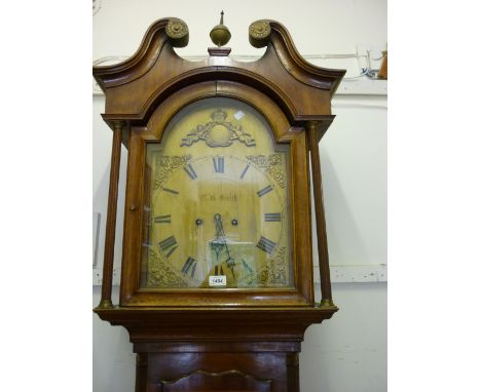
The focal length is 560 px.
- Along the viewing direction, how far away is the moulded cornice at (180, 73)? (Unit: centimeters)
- 124.6 cm
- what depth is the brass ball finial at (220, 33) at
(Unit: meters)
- 1.293 m
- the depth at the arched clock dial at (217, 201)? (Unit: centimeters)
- 124.2 cm
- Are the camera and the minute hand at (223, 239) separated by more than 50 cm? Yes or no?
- yes
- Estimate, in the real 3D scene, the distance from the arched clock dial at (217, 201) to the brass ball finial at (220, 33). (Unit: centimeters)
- 39.1 cm
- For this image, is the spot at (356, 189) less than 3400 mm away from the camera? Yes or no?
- yes
